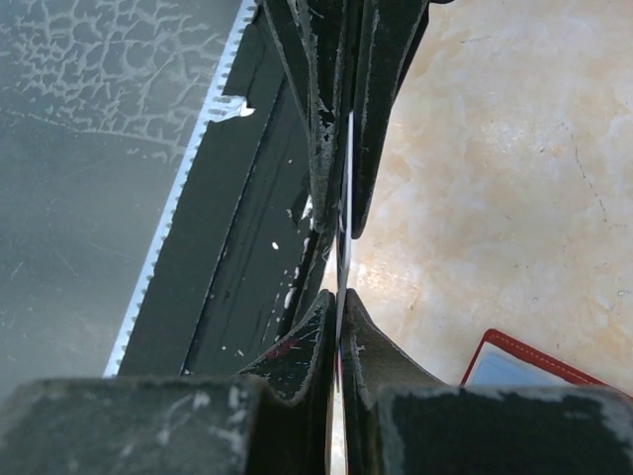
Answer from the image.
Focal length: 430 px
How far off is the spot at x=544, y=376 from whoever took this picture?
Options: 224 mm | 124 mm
224 mm
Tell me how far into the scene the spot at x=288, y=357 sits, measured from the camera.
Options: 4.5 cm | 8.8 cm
8.8 cm
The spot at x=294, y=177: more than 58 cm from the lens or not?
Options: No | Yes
No
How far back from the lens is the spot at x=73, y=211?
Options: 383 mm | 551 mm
383 mm
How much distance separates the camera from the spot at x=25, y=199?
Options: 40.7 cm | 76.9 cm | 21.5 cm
40.7 cm
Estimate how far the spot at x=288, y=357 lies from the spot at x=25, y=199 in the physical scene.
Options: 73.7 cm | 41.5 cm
41.5 cm
